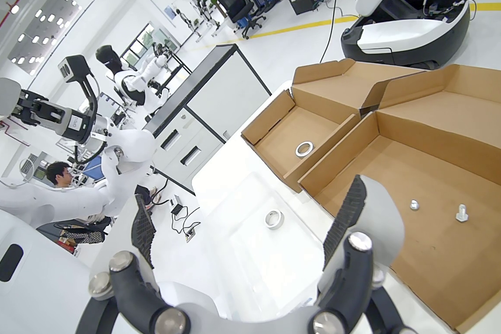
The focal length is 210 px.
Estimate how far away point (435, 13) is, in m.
1.151
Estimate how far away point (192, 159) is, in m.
1.080
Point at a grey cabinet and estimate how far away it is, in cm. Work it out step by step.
Pixel: (210, 105)
Endpoints: (158, 172), (247, 60)
Apparent span = √((247 - 158)² + (172 - 60)²) = 143 px
True span ≈ 69.3 cm
Depth = focal length × true span / apparent span = 210 × 69.3 / 143 = 101.8 cm
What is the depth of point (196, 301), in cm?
52.4
